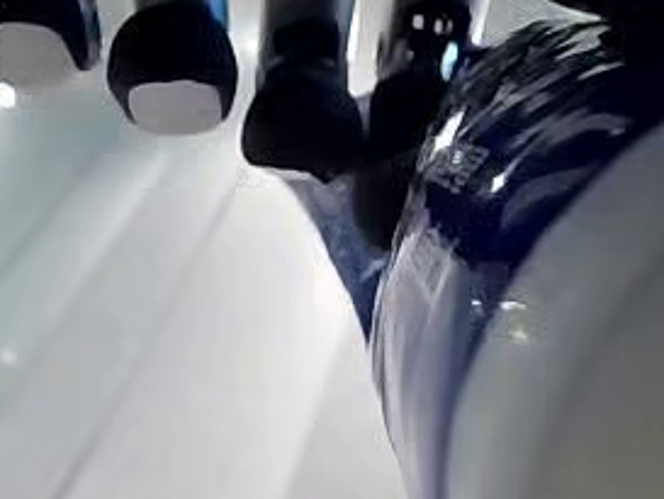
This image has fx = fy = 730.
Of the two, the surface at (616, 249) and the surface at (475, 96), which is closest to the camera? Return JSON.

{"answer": "surface at (616, 249)"}

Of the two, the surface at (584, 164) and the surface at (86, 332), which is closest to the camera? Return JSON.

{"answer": "surface at (584, 164)"}

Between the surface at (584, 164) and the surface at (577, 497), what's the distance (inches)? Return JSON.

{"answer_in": 1.1}

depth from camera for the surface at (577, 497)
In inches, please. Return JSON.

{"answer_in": 2.5}

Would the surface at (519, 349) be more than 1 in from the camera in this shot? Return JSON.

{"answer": true}

